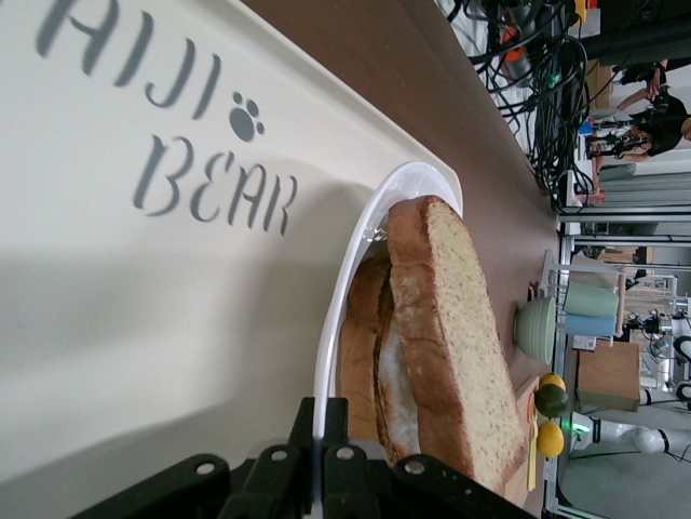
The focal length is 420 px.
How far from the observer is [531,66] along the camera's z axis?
0.653 metres

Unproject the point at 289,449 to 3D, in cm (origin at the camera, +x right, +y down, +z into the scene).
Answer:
(-1.7, 5.3, 12.0)

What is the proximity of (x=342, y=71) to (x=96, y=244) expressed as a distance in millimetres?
172

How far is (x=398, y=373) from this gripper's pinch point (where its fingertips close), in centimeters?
3.7

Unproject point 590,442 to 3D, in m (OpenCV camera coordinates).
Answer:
(1.303, 0.964, 2.240)

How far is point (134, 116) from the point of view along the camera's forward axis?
0.135 meters

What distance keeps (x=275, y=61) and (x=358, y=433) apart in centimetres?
16.9

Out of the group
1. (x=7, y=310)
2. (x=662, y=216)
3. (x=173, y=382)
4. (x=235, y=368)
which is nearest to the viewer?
(x=7, y=310)

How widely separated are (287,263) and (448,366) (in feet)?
0.293

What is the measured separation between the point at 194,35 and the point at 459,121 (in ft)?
1.081

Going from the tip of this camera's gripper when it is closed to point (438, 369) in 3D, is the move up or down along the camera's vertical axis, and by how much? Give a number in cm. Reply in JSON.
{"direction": "up", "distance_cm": 2.3}

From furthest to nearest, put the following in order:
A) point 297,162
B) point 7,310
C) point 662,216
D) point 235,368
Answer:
point 662,216 → point 297,162 → point 235,368 → point 7,310

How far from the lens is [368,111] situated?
0.821ft

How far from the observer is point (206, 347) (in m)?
0.163

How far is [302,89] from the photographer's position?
0.207 m

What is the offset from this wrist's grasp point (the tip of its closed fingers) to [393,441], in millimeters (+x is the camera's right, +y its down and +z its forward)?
(28, 10, 5)

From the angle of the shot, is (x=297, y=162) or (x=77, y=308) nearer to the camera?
(x=77, y=308)

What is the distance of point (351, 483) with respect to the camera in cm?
10.1

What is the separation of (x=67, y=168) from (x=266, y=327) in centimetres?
10.1

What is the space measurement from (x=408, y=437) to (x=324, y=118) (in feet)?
0.531

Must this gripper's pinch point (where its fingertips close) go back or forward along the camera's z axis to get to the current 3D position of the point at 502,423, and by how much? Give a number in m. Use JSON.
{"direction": "forward", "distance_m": 0.028}

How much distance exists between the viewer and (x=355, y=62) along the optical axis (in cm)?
25.3

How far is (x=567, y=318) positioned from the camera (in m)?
0.995

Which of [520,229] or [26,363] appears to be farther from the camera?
[520,229]

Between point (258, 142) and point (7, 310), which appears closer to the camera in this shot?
point (7, 310)

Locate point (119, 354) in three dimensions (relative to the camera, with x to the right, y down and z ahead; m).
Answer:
(-0.074, 0.029, 0.133)

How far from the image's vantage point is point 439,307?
0.163 meters
